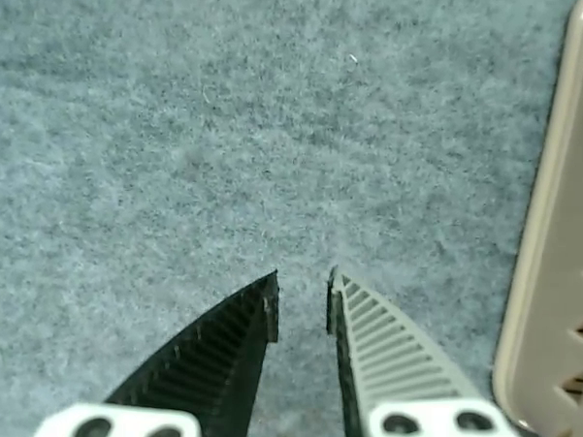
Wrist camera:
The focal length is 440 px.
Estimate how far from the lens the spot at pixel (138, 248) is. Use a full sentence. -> The picture puts the spot at pixel (138, 248) at a depth of 5.6 inches.
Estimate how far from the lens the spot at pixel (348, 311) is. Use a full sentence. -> The picture puts the spot at pixel (348, 311) at a depth of 4.3 inches.
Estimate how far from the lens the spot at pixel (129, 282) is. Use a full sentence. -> The picture puts the spot at pixel (129, 282) at a depth of 5.6 inches.
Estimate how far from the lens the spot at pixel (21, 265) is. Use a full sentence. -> The picture puts the spot at pixel (21, 265) at a depth of 5.7 inches.
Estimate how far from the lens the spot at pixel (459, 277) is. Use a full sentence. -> The picture puts the spot at pixel (459, 277) at a depth of 5.5 inches.
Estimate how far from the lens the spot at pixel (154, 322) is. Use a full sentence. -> The picture puts the spot at pixel (154, 322) at a depth of 5.7 inches.
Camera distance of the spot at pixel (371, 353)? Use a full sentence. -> The camera sees the spot at pixel (371, 353) at a depth of 3.7 inches.
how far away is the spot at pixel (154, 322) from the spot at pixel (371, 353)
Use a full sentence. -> The Euclidean distance from the spot at pixel (371, 353) to the spot at pixel (154, 322) measures 3.1 inches.
